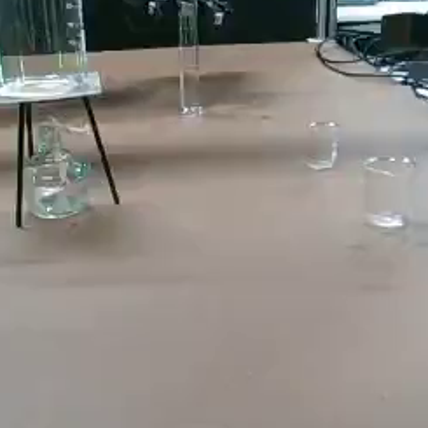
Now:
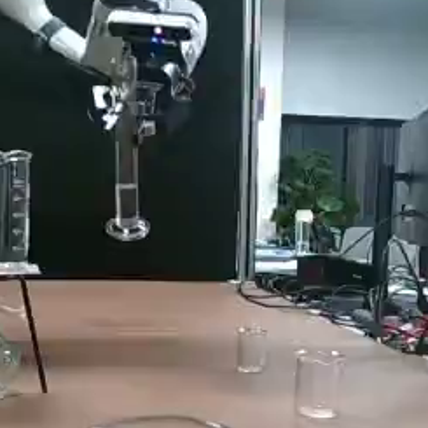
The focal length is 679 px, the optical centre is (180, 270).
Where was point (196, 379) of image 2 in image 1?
[266, 181]
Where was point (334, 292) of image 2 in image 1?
[421, 54]
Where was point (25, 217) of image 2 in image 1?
[80, 27]
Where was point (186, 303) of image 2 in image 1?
[260, 74]
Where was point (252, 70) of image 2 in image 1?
out of view
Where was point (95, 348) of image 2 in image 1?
[165, 143]
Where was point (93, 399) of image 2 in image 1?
[164, 209]
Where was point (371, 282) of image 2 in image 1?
out of view
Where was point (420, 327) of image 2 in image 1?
out of view
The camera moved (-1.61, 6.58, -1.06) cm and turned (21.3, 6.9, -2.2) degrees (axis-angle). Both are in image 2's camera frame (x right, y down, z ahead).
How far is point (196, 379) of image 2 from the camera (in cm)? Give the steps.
Same point in image 1: (266, 181)
Lens distortion: small
Without the rotation = (266, 181) rotated by (-21.3, -6.9, 2.2) degrees = (182, 439)
Disparity in y = 439 - 379 = 60 px
Pixels from centre = 439 - 270 = 169 px
Depth = (focal length * move down - pixels from centre * move ahead) / disparity = (679 * 6.58 - 169 * (-1.06)) / 60 = (4467.82 - (-179.14)) / 60 = 4646.96 / 60 = 77.4 cm
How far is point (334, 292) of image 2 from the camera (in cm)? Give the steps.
Same point in image 1: (421, 54)
Lens distortion: small
Without the rotation = (421, 54) rotated by (-21.3, -6.9, 2.2) degrees = (326, 323)
Disparity in y = 323 - 292 = 31 px
Pixels from centre = 323 - 270 = 53 px
Depth = (focal length * move down - pixels from centre * move ahead) / disparity = (679 * 6.58 - 53 * (-1.06)) / 31 = (4467.82 - (-56.18)) / 31 = 4524 / 31 = 145.9 cm
